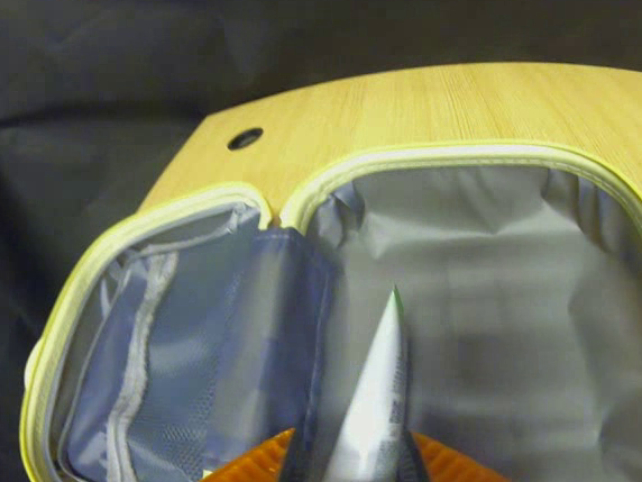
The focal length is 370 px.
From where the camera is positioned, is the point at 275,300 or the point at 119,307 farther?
the point at 119,307

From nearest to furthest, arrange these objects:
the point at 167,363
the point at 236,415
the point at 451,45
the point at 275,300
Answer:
1. the point at 236,415
2. the point at 275,300
3. the point at 167,363
4. the point at 451,45

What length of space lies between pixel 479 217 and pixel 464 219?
0.01 meters

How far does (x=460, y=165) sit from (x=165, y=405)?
264 millimetres

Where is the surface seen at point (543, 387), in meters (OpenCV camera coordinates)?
(0.121, 0.087, 0.150)

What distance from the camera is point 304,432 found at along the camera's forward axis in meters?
0.16

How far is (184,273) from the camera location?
0.28m

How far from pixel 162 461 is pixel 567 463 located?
9.42 inches

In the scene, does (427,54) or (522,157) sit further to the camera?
(427,54)

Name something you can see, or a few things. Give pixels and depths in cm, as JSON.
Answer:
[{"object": "white-and-green tube", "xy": [373, 415], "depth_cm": 14.0}, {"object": "yellow suitcase", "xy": [486, 151], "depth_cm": 20.4}]

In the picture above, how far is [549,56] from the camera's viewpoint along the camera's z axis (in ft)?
1.21

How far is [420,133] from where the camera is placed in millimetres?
353

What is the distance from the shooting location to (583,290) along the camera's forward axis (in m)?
0.17

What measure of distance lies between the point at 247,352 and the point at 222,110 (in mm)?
540

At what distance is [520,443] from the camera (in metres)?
0.14

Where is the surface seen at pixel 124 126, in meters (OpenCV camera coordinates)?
(-0.370, -0.254, 0.565)

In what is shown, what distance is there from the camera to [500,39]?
370 millimetres

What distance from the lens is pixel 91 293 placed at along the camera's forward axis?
0.936 ft
